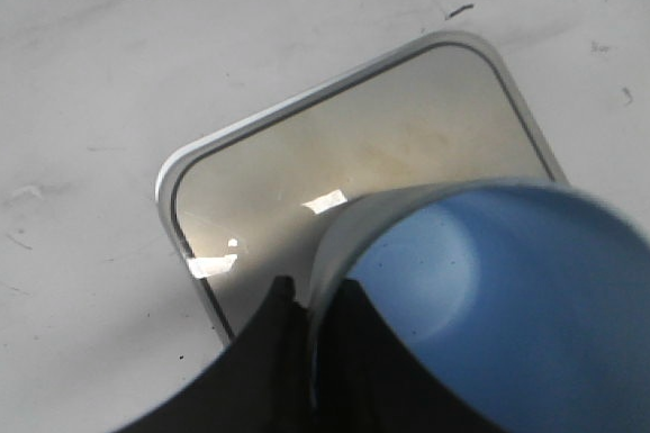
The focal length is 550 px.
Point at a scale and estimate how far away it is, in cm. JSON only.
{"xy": [366, 140], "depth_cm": 20.1}
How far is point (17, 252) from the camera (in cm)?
22.6
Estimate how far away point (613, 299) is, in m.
0.150
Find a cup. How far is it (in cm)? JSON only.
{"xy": [512, 319], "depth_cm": 17.3}
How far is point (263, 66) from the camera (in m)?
0.240
